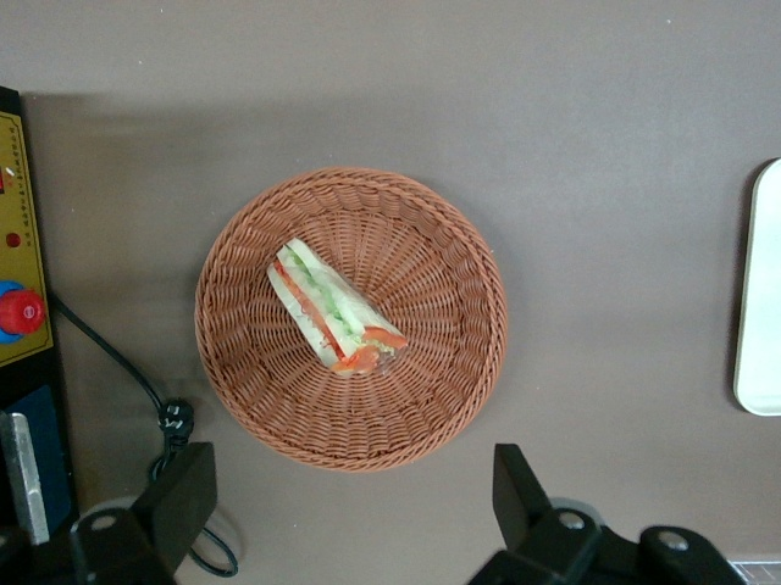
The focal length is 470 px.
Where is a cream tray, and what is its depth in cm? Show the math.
Location: (759, 294)
Opposite edges: (756, 177), (756, 414)
Apparent span = 414 - 177 = 237 px
Actual span ≈ 24.7 cm
Depth = focal length × actual span / apparent span = 470 × 24.7 / 237 = 49.0 cm
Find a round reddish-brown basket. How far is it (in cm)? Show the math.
Location: (243, 379)
Opposite edges: (195, 319), (505, 319)
Apparent span = 505 - 195 = 310 px
Actual span ≈ 29.0 cm
Depth = focal length × actual span / apparent span = 470 × 29.0 / 310 = 44.0 cm
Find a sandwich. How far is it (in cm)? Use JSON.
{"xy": [337, 311], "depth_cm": 38.9}
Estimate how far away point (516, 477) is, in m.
0.124
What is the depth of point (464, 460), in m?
0.523
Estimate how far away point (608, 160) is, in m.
0.457
